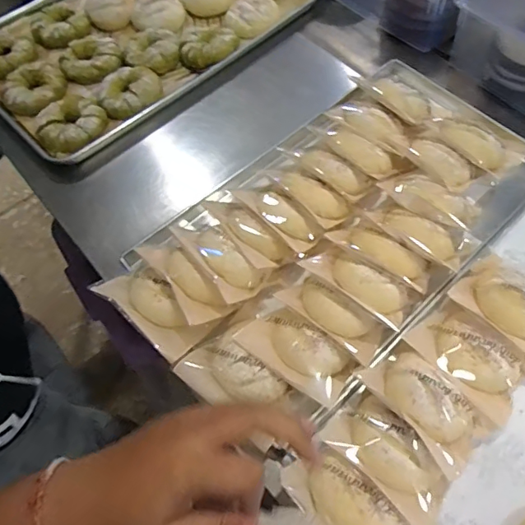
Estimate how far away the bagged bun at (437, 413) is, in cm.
53.0
